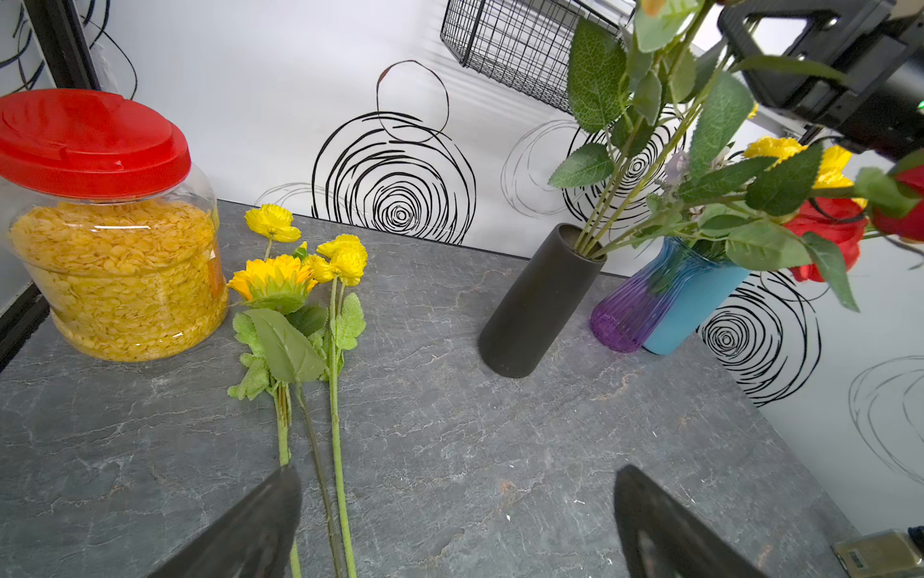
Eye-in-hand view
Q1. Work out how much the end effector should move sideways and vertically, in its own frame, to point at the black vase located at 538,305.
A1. Right: 3.8 inches; down: 4.1 inches.

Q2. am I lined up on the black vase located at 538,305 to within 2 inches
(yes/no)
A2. No.

